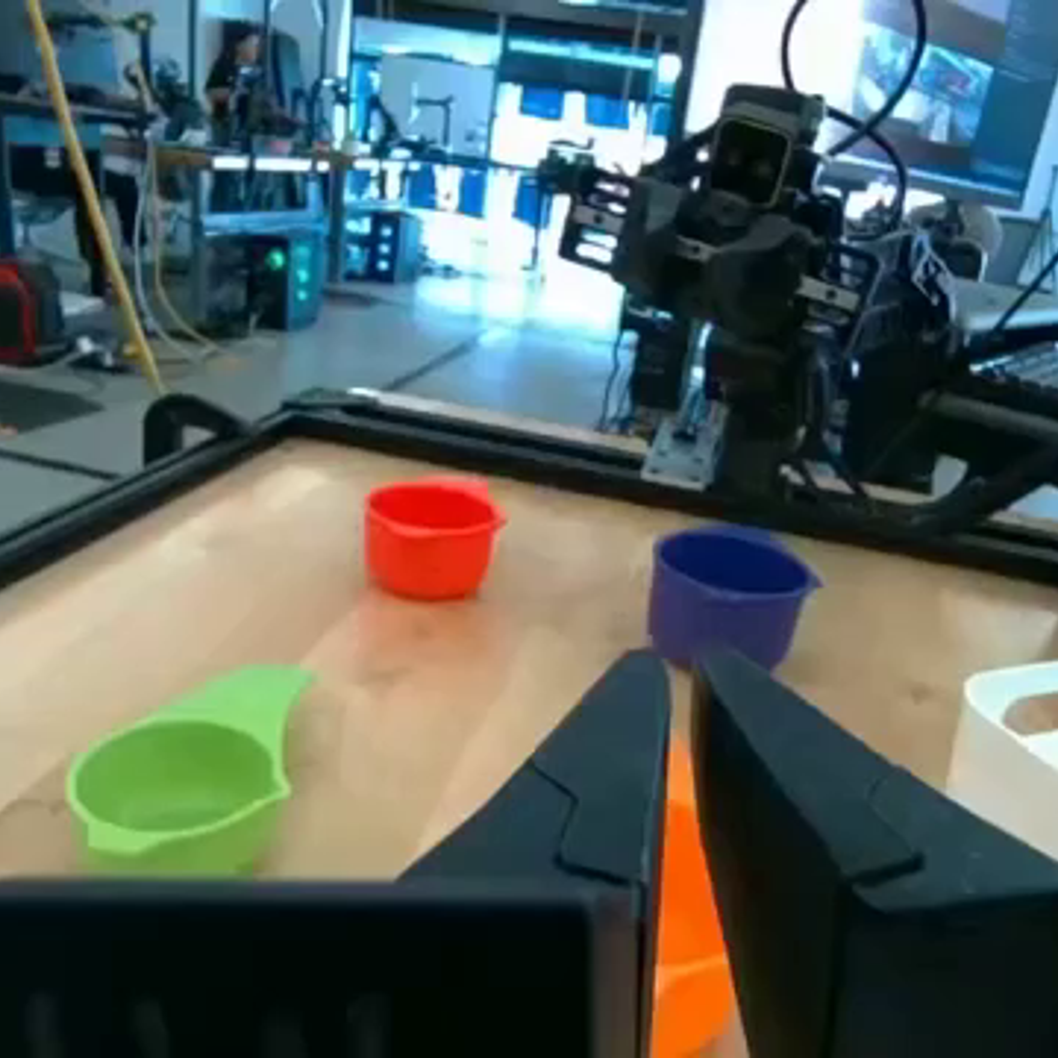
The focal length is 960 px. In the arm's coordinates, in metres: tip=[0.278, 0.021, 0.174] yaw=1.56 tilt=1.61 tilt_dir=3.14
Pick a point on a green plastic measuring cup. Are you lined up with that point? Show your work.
Green plastic measuring cup: pixel (180, 792)
Spot straight below the gripper: below the image
Offset right in the image ~ -0.136 m
Offset up in the image ~ 0.193 m
Image right, in the arm's axes = (cos(yaw), sin(yaw)) = (cos(1.56), sin(1.56)) = (0.011, 1.000)
Image up, in the arm's axes = (-sin(yaw), cos(yaw)) = (-1.000, 0.011)
Move = offset right * image right + offset up * image up = -0.136 * (0.011, 1.000) + 0.193 * (-1.000, 0.011) = (-0.194, -0.134) m
Target = tip + move = (0.278, 0.021) + (-0.194, -0.134) = (0.084, -0.113) m
Length of the move = sqrt((-0.194)**2 + (-0.134)**2) = 0.236 m
Lined up (within 0.02 m)? 0.236 >= 0.02, so no
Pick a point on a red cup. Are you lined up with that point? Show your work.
Red cup: pixel (415, 539)
Spot straight below the gripper: below the image
Offset right in the image ~ -0.090 m
Offset up in the image ~ 0.382 m
Image right, in the arm's axes = (cos(yaw), sin(yaw)) = (cos(1.56), sin(1.56)) = (0.011, 1.000)
Image up, in the arm's axes = (-sin(yaw), cos(yaw)) = (-1.000, 0.011)
Move = offset right * image right + offset up * image up = -0.090 * (0.011, 1.000) + 0.382 * (-1.000, 0.011) = (-0.383, -0.086) m
Target = tip + move = (0.278, 0.021) + (-0.383, -0.086) = (-0.105, -0.065) m
Length of the move = sqrt((-0.383)**2 + (-0.086)**2) = 0.393 m
Lined up (within 0.02 m)? 0.393 >= 0.02, so no
